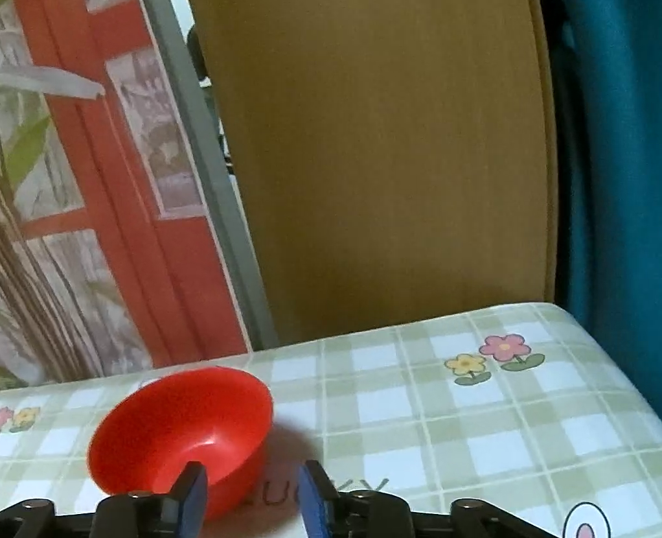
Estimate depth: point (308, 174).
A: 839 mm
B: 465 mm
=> B: 465 mm
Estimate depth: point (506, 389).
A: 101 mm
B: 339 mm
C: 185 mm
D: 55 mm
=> B: 339 mm
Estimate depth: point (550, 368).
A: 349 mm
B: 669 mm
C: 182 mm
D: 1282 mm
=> A: 349 mm
